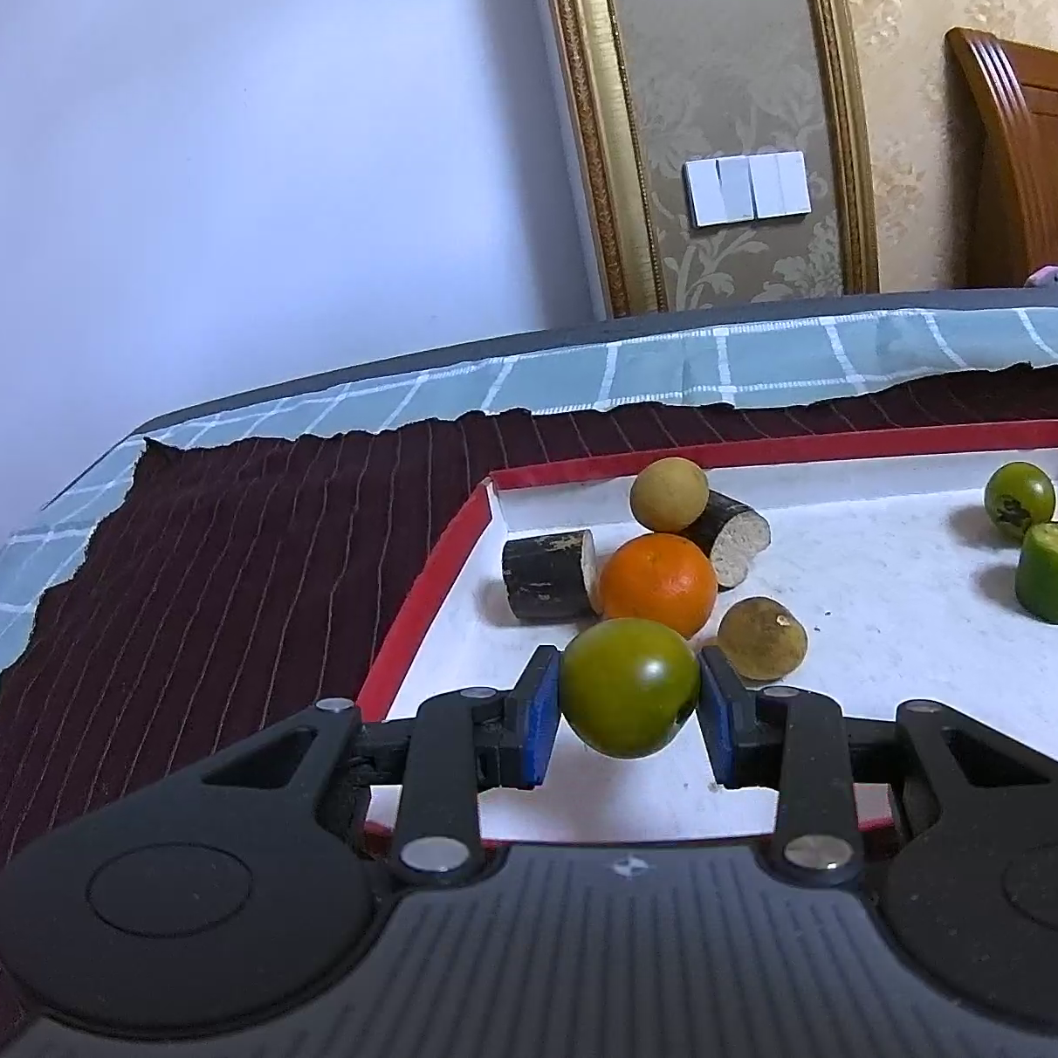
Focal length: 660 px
If we moved the brown round fruit at (x=762, y=639) instead of the camera, which way sideways would it need to go to be horizontally centred in the photo?
=> left
Would carrying the brown round fruit at (x=762, y=639) to the green tomato at (x=629, y=686) move it farther from the camera or closer to the camera?
=> closer
With the red-rimmed tray at (x=426, y=613) as reference, answer right or left: where is the brown round fruit at (x=762, y=639) in the image?
=> right
camera frame: the location of the pale round fruit at (x=669, y=495) relative to the brown round fruit at (x=762, y=639), as left/right, up/down, forward/back distances? In inches, please. Positive means right and up and forward.
=> (-1.1, 1.9, 1.4)
In the wrist camera image, does the green tomato at (x=629, y=686) need to be moved right or left to be at the red-rimmed tray at (x=426, y=613)?
=> left
hey, quick one: if someone slid the green tomato at (x=629, y=686) over to the red-rimmed tray at (x=426, y=613), would it be getting closer to the camera or farther from it?
=> farther
To head to the pale round fruit at (x=669, y=495), should the green tomato at (x=629, y=686) move down or up in the image?
=> up
